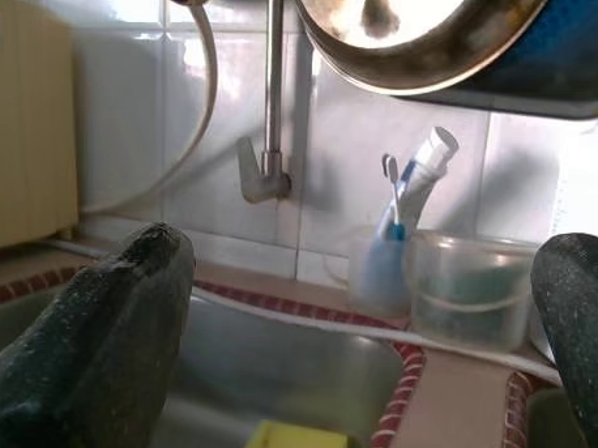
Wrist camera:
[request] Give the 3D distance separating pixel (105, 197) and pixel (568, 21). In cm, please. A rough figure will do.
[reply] 58 centimeters
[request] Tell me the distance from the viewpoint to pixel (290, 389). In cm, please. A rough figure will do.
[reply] 54 centimeters
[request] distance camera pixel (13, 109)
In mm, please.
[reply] 590 millimeters
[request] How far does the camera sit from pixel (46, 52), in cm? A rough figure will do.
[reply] 63 centimeters
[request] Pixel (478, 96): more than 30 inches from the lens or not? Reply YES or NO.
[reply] NO
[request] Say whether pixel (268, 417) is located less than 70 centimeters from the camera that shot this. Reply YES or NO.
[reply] YES
